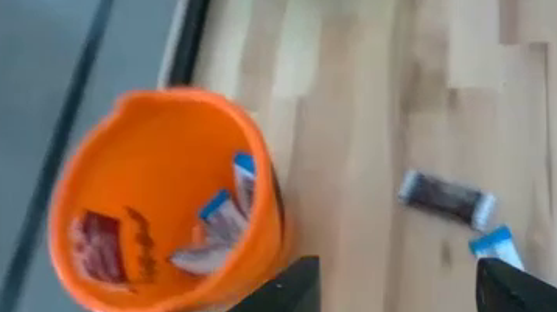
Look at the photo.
Is it more than 100 centimeters from the camera to the surface at (x=431, y=81)? Yes or no?
no
the depth at the surface at (x=251, y=260), in centimeters? Round it.
The picture puts the surface at (x=251, y=260) at a depth of 33 centimeters.
I'd like to know the distance between the surface at (x=232, y=286) and the surface at (x=431, y=81). In centimeters, please. Round it.
The real-world distance between the surface at (x=232, y=286) and the surface at (x=431, y=81) is approximately 27 centimeters.
Tell me the distance between the camera and the surface at (x=49, y=22). In centimeters, please. Round it.
The distance from the camera to the surface at (x=49, y=22) is 216 centimeters.
hey which is further back, the surface at (x=232, y=286) or the surface at (x=134, y=114)
Checking the surface at (x=232, y=286) against the surface at (x=134, y=114), the farther from the camera turns out to be the surface at (x=134, y=114).
Based on this photo, what's the distance between the surface at (x=364, y=191) and the surface at (x=134, y=114), in centimeters? Round it.
A straight line from the surface at (x=364, y=191) to the surface at (x=134, y=114) would be 20 centimeters long.
Where along the depth axis is the surface at (x=364, y=191), counting from the camera, in centimeters? Round it.
The surface at (x=364, y=191) has a depth from the camera of 45 centimeters.
Report the depth value at the surface at (x=444, y=264). In centimeters, please. Round it.
The surface at (x=444, y=264) is at a depth of 39 centimeters.
